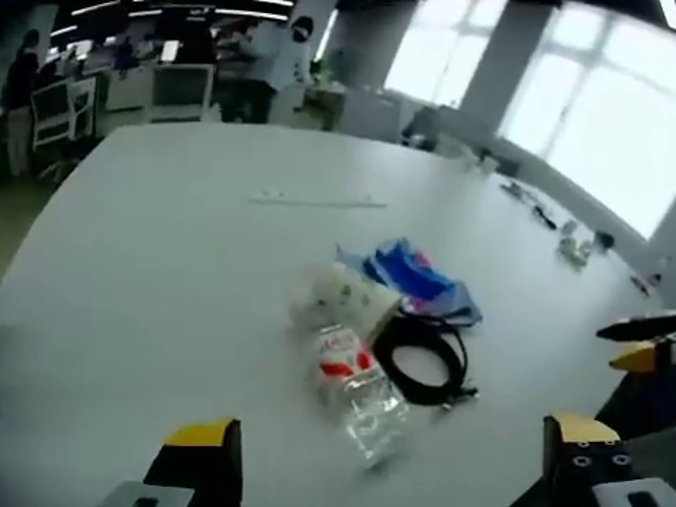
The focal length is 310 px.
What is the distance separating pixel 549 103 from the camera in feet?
6.620

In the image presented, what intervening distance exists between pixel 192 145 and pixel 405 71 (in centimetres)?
391.5

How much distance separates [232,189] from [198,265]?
238 millimetres

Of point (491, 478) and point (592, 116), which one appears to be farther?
point (592, 116)

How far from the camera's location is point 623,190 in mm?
1570

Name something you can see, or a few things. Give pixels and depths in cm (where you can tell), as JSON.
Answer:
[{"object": "clear plastic bottle", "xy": [356, 387]}, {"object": "paper cup", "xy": [343, 291], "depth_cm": 30.7}, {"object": "white table", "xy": [164, 268], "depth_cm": 35.2}, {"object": "coiled black cable", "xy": [422, 358]}]

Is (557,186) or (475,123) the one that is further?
(475,123)

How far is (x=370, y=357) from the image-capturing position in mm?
255

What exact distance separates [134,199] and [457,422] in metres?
0.601

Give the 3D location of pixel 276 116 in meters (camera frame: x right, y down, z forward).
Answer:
(-0.667, -1.420, 2.936)

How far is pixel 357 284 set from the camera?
12.22 inches

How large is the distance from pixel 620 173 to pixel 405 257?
242.6 cm

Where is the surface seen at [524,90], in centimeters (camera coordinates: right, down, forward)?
(164.2, -160.4, 220.6)

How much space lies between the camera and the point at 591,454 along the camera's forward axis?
0.168 ft

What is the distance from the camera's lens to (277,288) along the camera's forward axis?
0.375 meters

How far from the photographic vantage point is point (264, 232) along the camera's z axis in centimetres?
46.8

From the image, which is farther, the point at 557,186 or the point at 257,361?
the point at 557,186

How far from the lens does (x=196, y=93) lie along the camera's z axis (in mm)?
2068
